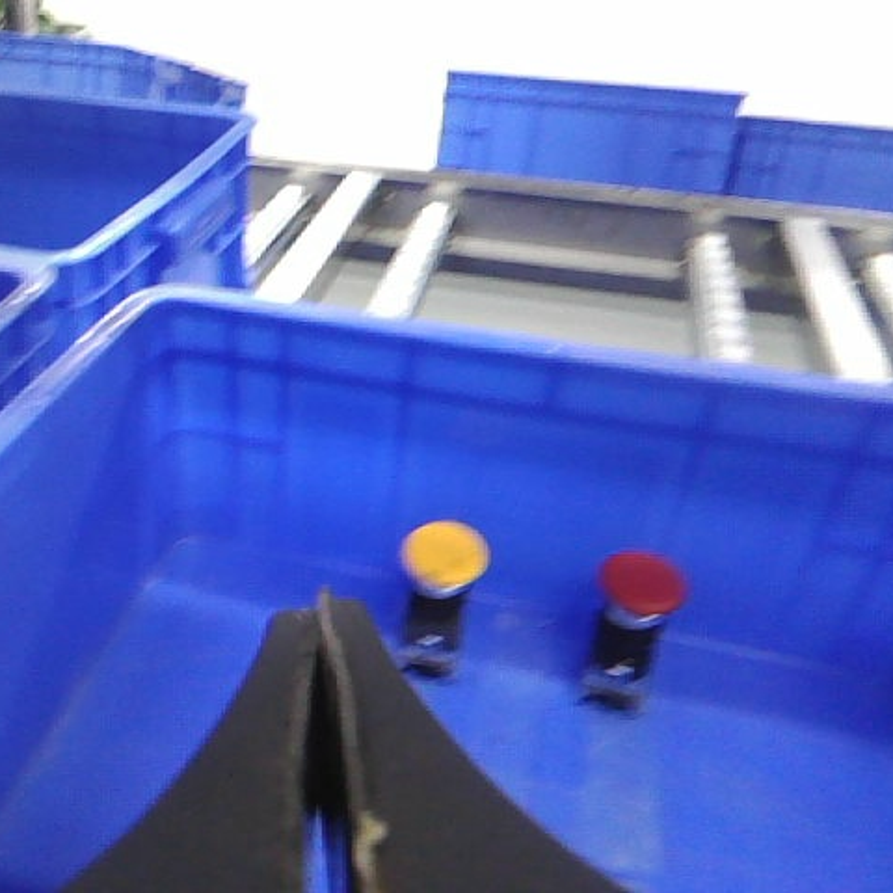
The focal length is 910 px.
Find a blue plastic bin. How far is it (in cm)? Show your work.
Pixel: (506, 125)
Edge pixels: (443, 121), (731, 144)
Size in the image = sqrt((731 - 443)**2 + (144 - 121)**2) = 289 px
True size ~ 36.2 cm
Distance from the camera = focal length * true size / size in the image = 910 * 36.2 / 289 = 114.0 cm
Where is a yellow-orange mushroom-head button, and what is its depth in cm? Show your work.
Pixel: (445, 553)
Edge pixels: (402, 557), (488, 557)
Size in the image = 488 - 402 = 86 px
True size ~ 3.9 cm
Distance from the camera = focal length * true size / size in the image = 910 * 3.9 / 86 = 41.3 cm
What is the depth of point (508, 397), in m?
0.427
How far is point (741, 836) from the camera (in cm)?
38.7
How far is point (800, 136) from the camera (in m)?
1.322
